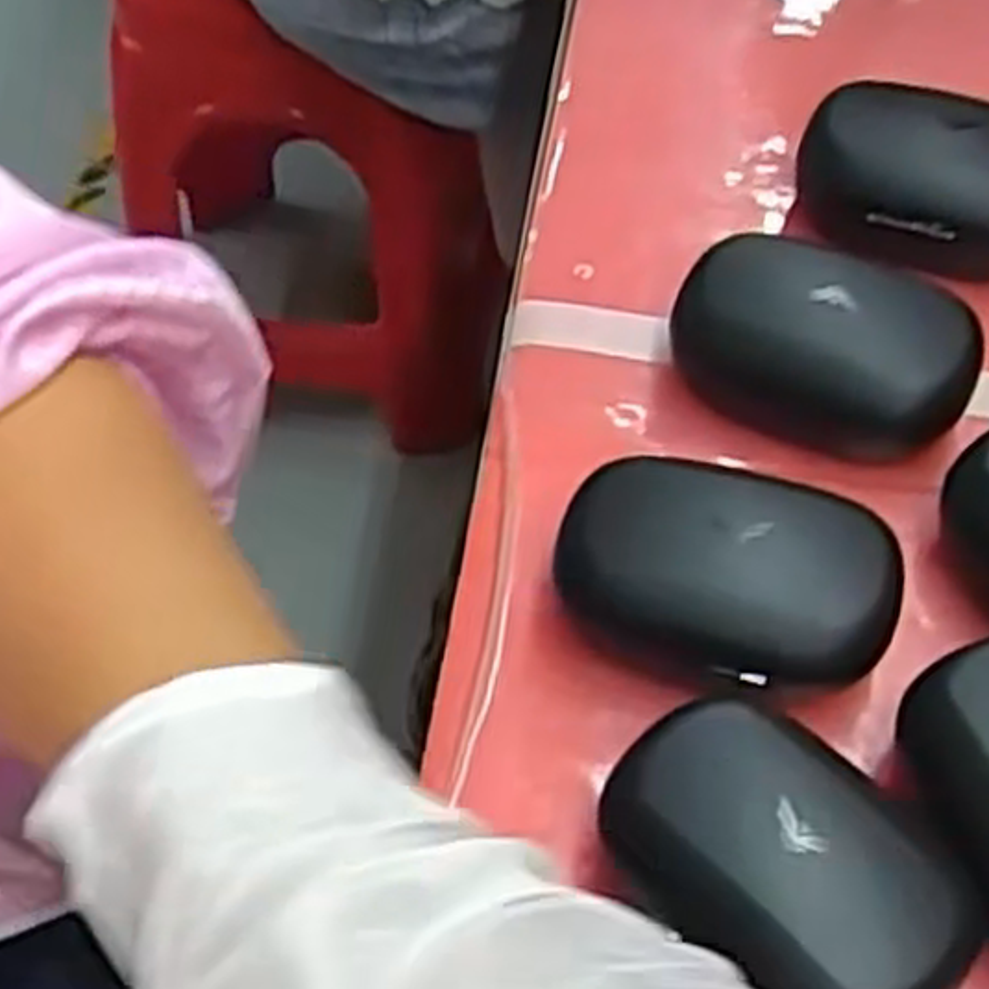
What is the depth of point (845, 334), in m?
0.373
